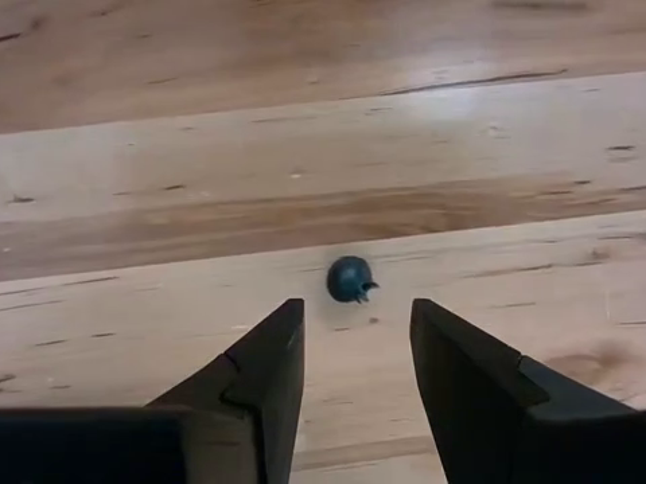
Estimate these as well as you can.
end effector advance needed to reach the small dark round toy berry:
2.7 centimeters
